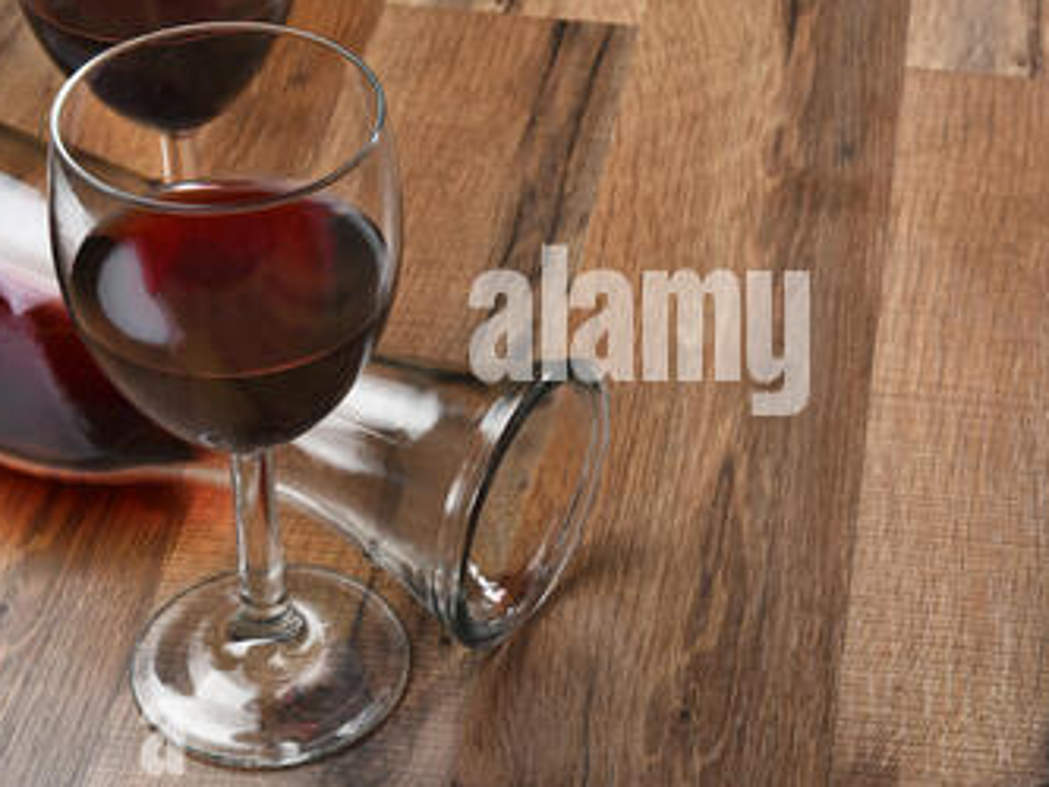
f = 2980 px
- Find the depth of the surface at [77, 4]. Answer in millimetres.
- Looks like 673 millimeters.
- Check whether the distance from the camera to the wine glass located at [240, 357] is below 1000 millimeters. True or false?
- True
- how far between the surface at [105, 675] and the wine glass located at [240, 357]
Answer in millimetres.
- Approximately 119 millimeters.
